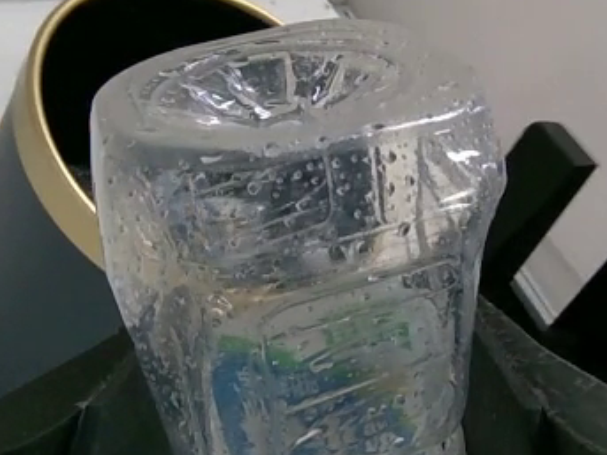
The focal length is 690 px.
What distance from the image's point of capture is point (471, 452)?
0.404ft

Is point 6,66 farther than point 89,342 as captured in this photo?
Yes

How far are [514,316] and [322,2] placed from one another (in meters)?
0.88

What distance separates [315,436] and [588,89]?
88.8 cm

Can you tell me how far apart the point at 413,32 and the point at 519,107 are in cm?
20.0

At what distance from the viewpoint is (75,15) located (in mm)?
385

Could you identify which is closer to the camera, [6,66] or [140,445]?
[140,445]

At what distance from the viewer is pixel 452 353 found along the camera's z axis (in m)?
0.12

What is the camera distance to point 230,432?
0.11 metres

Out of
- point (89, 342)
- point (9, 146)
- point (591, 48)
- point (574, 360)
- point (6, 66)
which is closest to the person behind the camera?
point (574, 360)

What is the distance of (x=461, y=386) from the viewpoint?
12.2 cm

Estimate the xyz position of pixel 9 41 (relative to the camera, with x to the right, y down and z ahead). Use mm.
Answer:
(-276, -176, 675)

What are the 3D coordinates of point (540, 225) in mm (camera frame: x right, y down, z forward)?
(66, -1, 189)

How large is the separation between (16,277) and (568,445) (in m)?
0.38

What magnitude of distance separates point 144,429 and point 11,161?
289 mm

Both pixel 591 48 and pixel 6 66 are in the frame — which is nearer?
pixel 6 66

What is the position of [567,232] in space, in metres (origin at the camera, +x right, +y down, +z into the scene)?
(0.372, 0.007, 0.950)

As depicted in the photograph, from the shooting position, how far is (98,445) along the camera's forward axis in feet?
0.28

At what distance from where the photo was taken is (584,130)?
90.1 centimetres

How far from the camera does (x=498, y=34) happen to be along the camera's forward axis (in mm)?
947

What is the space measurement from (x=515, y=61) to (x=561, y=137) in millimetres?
813

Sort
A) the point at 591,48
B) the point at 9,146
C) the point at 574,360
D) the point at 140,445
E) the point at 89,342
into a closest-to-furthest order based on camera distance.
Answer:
the point at 140,445 → the point at 574,360 → the point at 9,146 → the point at 89,342 → the point at 591,48

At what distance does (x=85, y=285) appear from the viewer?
358 mm
